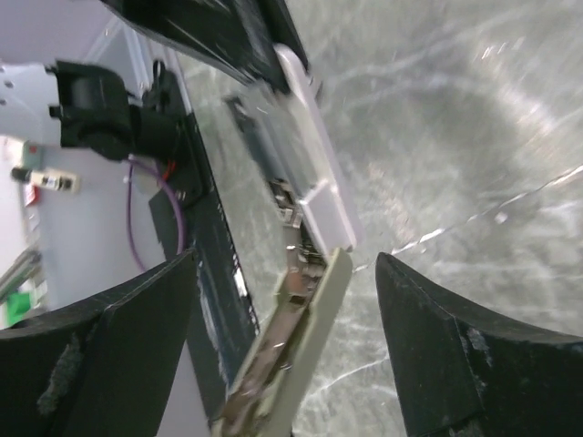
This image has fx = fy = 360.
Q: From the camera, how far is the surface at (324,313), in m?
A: Roughly 0.163 m.
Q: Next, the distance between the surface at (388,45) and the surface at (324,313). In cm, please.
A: Roughly 25.9 cm.
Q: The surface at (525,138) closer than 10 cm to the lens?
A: Nope.
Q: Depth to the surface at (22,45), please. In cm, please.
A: Roughly 59.9 cm.
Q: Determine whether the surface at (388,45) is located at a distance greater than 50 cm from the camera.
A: Nope.
